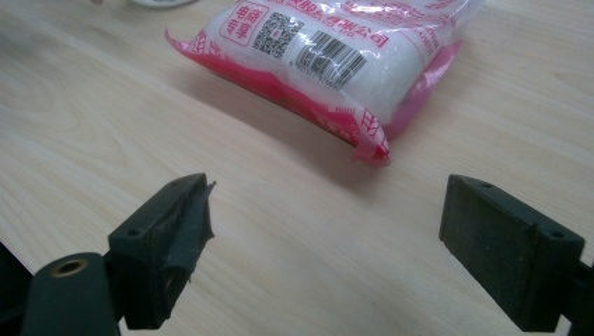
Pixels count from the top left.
1. How far is point [477, 244] from where the picture was taken? (Unit: cm) Leave out the unit.
7.8
2. Depth estimate for point [353, 226], please. (Unit: cm) Leave out the unit.
14.0
3. ok so point [547, 181] and point [168, 294], which one is further away from the camera in this shot
point [547, 181]
4. Point [547, 181] to point [353, 226], how far? (Unit: cm) Leave out the unit.
9.8
5. What's the z-distance of point [376, 255] from the camera? (Unit: cm) Leave out the unit.
13.2
6. Find the distance between point [538, 80] and the camera. (Unit: cm) Leave out the unit.
18.4
7. Give me the depth of point [339, 137]. (Unit: cm) Leave out the unit.
16.7
8. I'm wondering how far point [168, 294] is from point [339, 137]. (Unit: cm) Leave out the unit.
12.0
